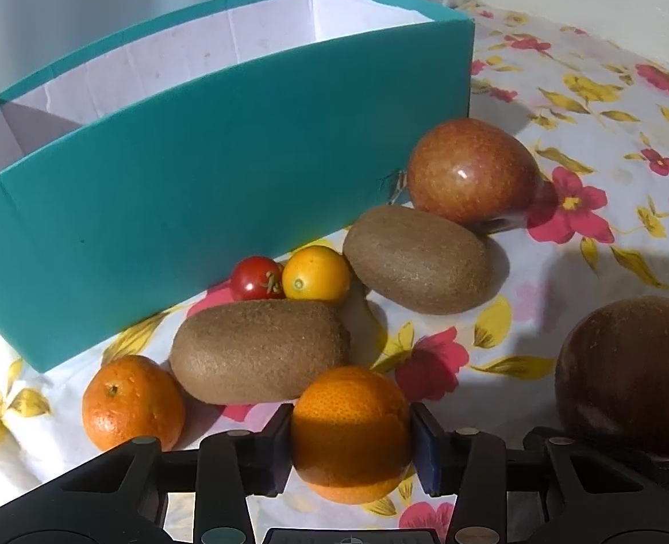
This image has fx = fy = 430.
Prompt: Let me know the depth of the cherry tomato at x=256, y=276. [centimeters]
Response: 19.3 centimeters

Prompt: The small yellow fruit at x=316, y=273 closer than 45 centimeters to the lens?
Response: yep

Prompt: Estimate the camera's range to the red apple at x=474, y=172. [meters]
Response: 0.187 meters

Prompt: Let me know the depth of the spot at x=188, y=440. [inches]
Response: 6.4 inches

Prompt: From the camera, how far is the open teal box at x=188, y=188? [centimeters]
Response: 17.5 centimeters

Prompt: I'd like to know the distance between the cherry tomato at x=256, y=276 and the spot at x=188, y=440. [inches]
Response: 3.1 inches

